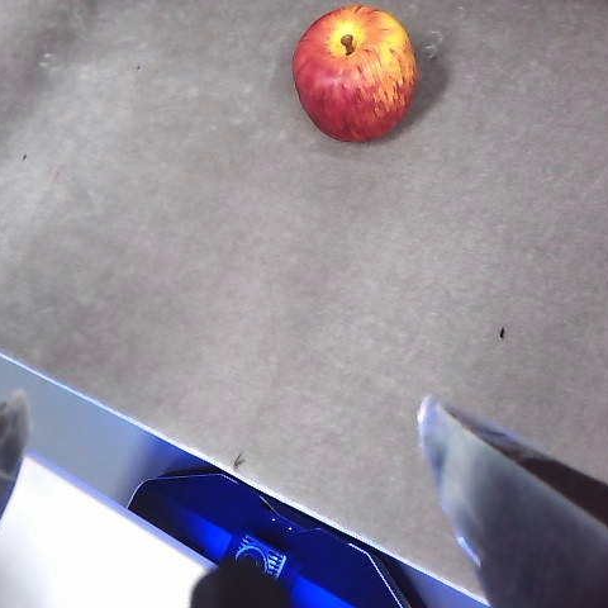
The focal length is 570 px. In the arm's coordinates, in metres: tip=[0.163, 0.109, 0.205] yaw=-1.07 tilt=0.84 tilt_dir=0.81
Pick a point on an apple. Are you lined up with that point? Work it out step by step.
Apple: pixel (352, 60)
Going straight down, the gripper lands at: (344, 495)
Offset right in the image ~ 0.030 m
Offset up in the image ~ 0.228 m
Image right, in the arm's axes = (cos(yaw), sin(yaw)) = (cos(-1.07), sin(-1.07)) = (0.480, -0.877)
Image up, in the arm's axes = (-sin(yaw), cos(yaw)) = (0.877, 0.480)
Move = offset right * image right + offset up * image up = 0.030 * (0.480, -0.877) + 0.228 * (0.877, 0.480) = (0.214, 0.083) m
Target = tip + move = (0.163, 0.109) + (0.214, 0.083) = (0.377, 0.192) m
Distance to move = sqrt(0.214**2 + 0.083**2) = 0.230 m
Lined up (within 0.02 m)? 0.230 >= 0.02, so no
